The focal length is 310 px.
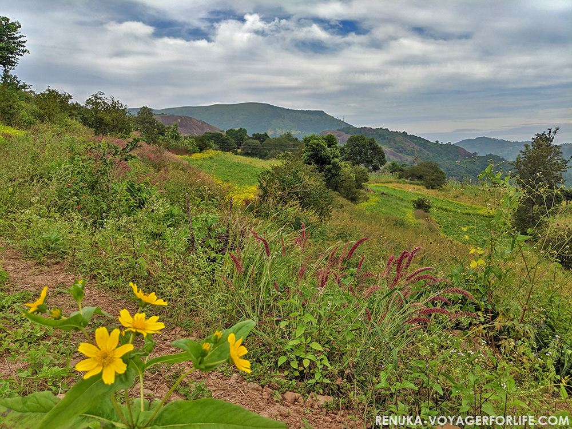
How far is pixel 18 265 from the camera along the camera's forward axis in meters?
3.17

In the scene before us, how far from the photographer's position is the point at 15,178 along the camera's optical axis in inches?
206

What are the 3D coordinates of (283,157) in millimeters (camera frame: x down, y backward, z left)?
(-2370, -13016, 107)

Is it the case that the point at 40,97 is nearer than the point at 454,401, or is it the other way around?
the point at 454,401

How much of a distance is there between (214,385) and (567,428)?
208 centimetres

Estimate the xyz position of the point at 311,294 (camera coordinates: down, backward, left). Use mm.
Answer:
(712, -2770, -226)

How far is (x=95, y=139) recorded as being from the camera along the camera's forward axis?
10.6 metres

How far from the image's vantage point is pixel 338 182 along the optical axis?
22938mm

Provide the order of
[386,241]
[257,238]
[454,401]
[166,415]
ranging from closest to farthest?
[166,415] → [454,401] → [257,238] → [386,241]

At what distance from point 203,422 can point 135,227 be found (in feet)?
11.9

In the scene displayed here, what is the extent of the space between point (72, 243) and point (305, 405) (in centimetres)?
318

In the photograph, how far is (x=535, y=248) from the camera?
130 inches

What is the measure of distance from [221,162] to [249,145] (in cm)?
5147

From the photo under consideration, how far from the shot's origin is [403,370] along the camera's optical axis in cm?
221

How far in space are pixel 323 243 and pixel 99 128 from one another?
53.3 ft

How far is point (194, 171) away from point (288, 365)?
32.2 feet

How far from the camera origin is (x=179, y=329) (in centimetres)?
267

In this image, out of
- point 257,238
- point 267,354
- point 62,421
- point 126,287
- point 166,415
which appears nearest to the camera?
point 62,421

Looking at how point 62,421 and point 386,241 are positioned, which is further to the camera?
point 386,241

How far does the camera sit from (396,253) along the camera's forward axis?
7879 millimetres

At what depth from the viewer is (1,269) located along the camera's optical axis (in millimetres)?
2805

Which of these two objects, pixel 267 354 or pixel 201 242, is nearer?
pixel 267 354

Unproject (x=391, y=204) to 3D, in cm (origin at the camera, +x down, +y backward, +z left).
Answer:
(-71, -2228, -752)
